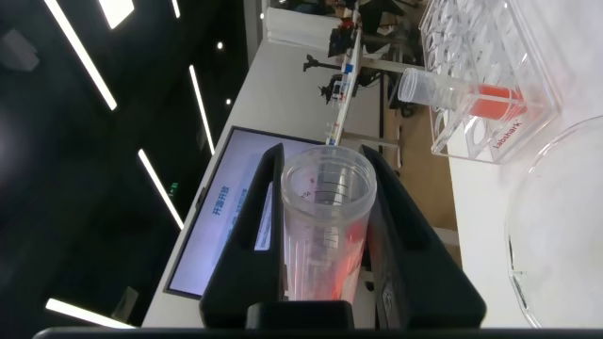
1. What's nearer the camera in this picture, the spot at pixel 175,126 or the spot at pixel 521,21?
spot at pixel 521,21
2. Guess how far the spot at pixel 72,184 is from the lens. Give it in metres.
3.30
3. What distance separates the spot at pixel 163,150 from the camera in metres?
4.53
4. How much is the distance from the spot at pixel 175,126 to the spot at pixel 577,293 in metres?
4.98
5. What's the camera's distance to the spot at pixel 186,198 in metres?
4.84
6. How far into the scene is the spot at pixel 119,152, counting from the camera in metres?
3.78
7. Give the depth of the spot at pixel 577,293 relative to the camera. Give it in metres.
0.21
